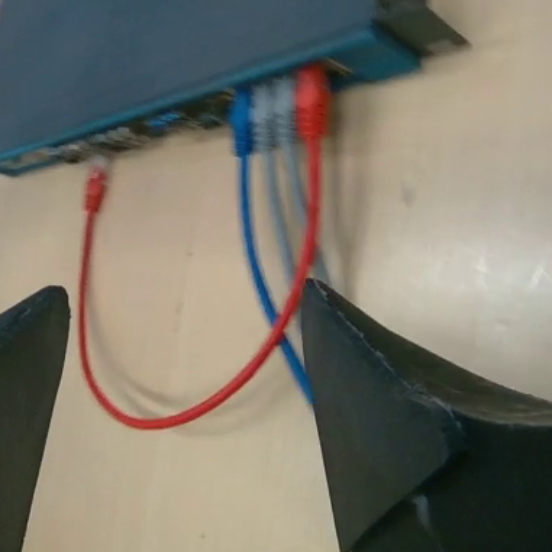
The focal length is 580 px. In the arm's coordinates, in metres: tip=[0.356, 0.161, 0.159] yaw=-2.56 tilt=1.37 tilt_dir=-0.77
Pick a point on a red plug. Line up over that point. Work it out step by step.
Red plug: pixel (312, 92)
Spot straight below the gripper: (432, 352)
Gap right in the image ≈ -0.020 m
Gap up in the image ≈ 0.120 m
Image right, in the arm's axes = (cos(yaw), sin(yaw)) = (cos(-2.56), sin(-2.56)) = (-0.836, -0.549)
Image up, in the arm's axes = (-sin(yaw), cos(yaw)) = (0.549, -0.836)
Move = gap right × image right + gap up × image up = -0.020 × (-0.836, -0.549) + 0.120 × (0.549, -0.836) = (0.083, -0.089) m
Goal = tip + move = (0.356, 0.161) + (0.083, -0.089) = (0.439, 0.072) m
Length of the move = √(0.083² + (-0.089)²) = 0.122 m
Already lined up (within 0.02 m)? 0.122 ≥ 0.02, so no
